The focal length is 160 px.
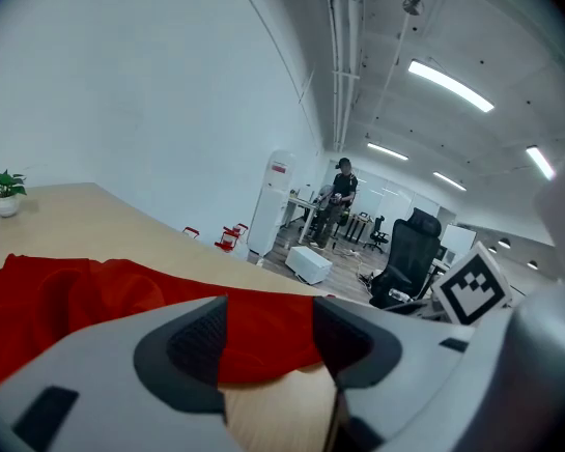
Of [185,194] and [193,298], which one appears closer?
[193,298]

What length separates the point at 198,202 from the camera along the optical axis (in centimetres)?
99.0

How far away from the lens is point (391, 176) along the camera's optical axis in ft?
13.83

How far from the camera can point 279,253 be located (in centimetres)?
221.5

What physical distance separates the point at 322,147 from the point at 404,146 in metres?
2.60

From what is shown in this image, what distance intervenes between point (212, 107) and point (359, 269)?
120.98 inches

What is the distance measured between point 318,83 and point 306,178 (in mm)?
2061

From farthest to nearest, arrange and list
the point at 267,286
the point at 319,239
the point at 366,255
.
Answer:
the point at 366,255 → the point at 319,239 → the point at 267,286

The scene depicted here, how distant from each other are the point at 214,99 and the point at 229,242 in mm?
899

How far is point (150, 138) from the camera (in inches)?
20.49

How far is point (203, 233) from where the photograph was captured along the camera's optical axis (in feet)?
3.82

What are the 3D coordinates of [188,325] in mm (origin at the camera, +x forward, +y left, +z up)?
(65, 48, -52)

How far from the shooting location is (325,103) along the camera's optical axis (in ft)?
9.07

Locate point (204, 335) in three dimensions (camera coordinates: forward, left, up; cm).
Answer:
(7.6, 4.6, -6.6)

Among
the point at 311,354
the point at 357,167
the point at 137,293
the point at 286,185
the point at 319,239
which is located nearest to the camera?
the point at 137,293

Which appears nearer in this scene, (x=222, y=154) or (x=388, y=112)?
(x=222, y=154)

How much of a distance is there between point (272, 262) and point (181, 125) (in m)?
1.64

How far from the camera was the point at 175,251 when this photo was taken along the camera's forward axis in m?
0.25

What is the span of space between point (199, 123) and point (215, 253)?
0.85 meters

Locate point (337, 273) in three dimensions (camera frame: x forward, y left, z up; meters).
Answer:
(2.276, -0.835, -0.714)

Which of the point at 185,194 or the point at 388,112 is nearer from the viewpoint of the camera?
the point at 185,194

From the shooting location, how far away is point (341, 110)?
2578mm

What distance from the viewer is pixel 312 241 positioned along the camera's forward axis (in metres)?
3.19
